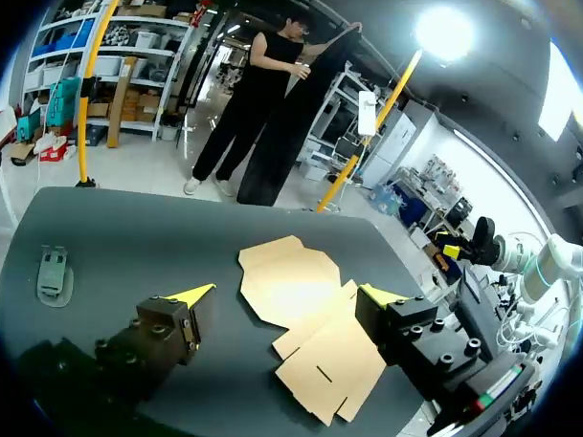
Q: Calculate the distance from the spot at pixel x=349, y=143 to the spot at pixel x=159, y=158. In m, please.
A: approximately 1.940 meters
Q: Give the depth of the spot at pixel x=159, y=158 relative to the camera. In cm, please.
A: approximately 169.2 centimeters
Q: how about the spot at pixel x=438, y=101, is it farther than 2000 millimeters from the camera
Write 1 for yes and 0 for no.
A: 1
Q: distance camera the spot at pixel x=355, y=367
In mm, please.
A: approximately 296 millimeters
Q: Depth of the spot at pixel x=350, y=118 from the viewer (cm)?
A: approximately 296.1 centimeters
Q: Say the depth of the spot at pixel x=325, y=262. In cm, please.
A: approximately 49.9 centimeters
